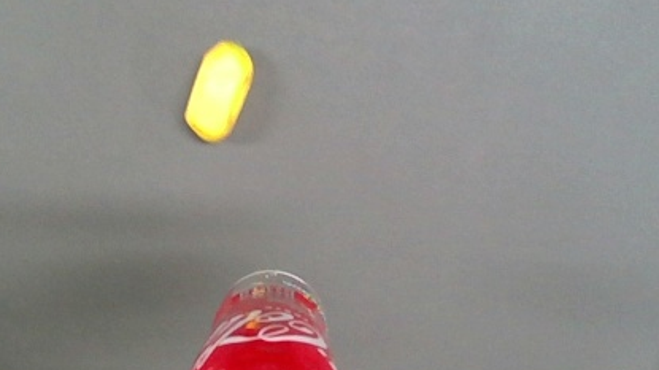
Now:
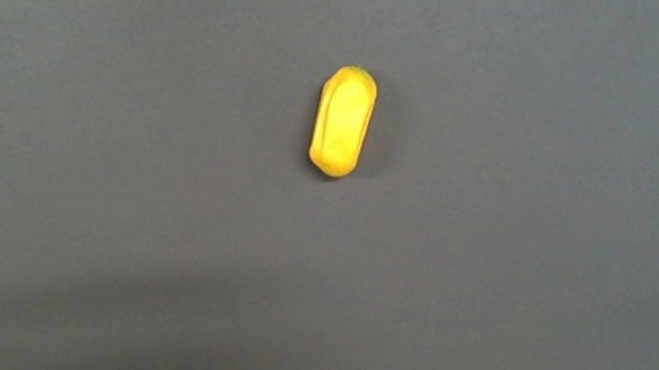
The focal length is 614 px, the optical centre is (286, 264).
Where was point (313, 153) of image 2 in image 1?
[188, 117]
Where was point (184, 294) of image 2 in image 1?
[64, 229]
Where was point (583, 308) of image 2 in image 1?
[419, 285]
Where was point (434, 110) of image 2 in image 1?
[305, 92]
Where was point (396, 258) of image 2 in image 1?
[259, 220]
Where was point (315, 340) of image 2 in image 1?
[180, 285]
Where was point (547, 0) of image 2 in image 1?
[414, 8]
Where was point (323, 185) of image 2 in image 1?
[198, 146]
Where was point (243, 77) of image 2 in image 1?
[133, 36]
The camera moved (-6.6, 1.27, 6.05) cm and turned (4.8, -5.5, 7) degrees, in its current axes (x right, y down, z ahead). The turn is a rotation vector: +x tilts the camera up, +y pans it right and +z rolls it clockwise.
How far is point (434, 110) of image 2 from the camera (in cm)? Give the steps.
Match in image 1: (305, 92)
Lens distortion: small
With the camera's turn undone = (305, 92) rotated by (-4.8, 5.5, -7) degrees = (345, 141)
Disparity in x = 345 - 434 = -89 px
Pixels from centre = 345 - 286 = 59 px
Depth = (focal length * move right - pixels from centre * move ahead) / disparity = (614 * (-6.6) - 59 * 6.05) / (-89) = (-4052.4 - 356.95) / (-89) = -4409.35 / (-89) = 49.5 cm
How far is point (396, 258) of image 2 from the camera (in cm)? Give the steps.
Match in image 1: (259, 220)
Lens distortion: small
With the camera's turn undone = (259, 220) rotated by (-4.8, 5.5, -7) degrees = (316, 271)
Disparity in x = 316 - 396 = -80 px
Pixels from centre = 316 - 286 = 30 px
Depth = (focal length * move right - pixels from centre * move ahead) / disparity = (614 * (-6.6) - 30 * 6.05) / (-80) = (-4052.4 - 181.5) / (-80) = -4233.9 / (-80) = 52.9 cm
